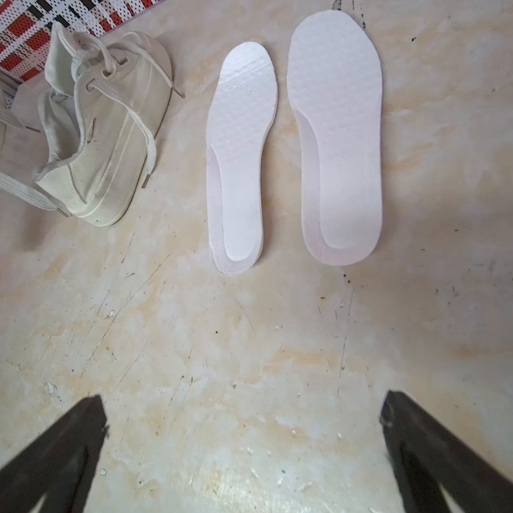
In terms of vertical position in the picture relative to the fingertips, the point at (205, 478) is further down.
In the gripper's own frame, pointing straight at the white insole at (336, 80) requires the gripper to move up.
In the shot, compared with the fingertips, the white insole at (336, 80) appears higher.
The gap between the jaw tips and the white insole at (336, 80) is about 10.9in.
